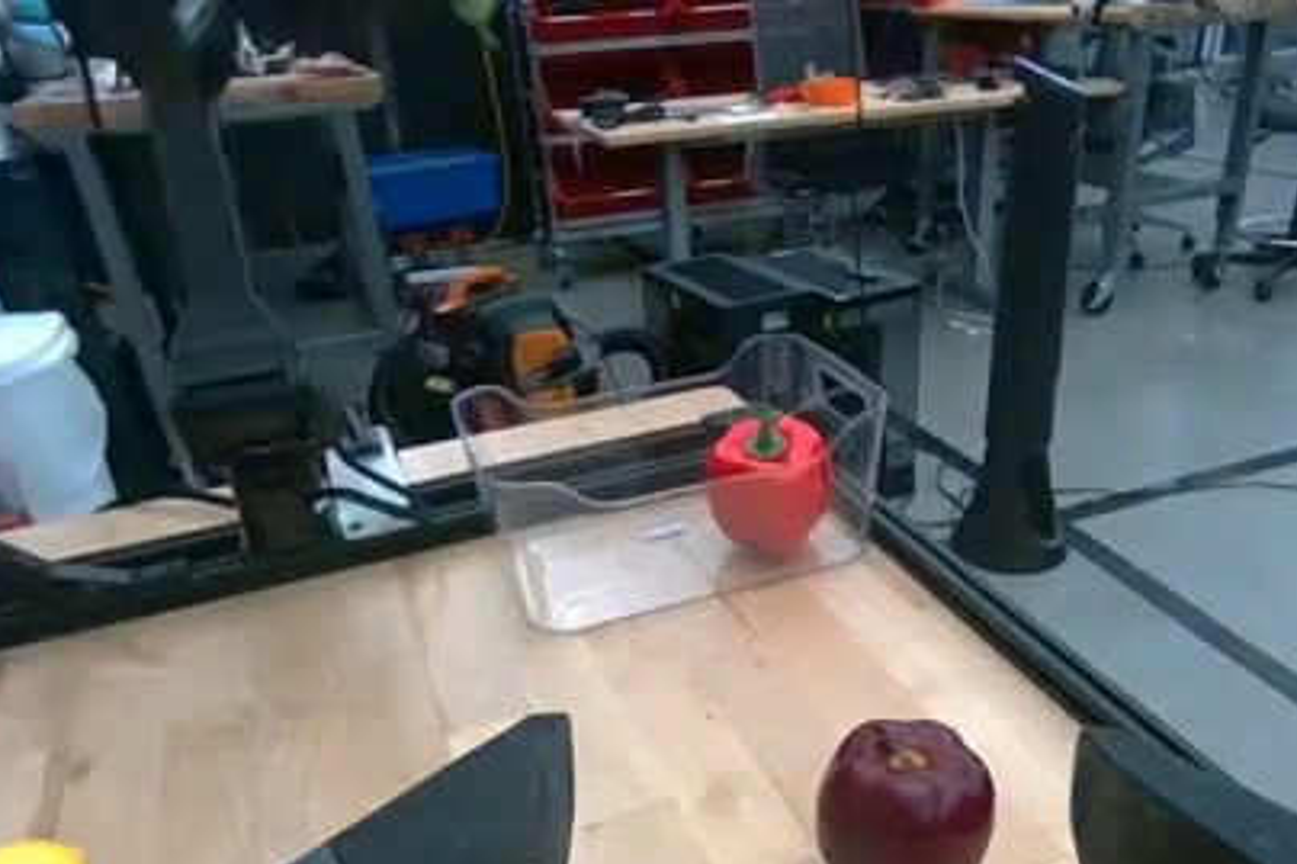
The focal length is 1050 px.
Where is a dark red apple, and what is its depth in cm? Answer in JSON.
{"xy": [906, 791], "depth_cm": 39.2}
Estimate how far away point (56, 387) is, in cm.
208.8
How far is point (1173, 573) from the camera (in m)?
2.257
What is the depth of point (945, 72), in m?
3.762
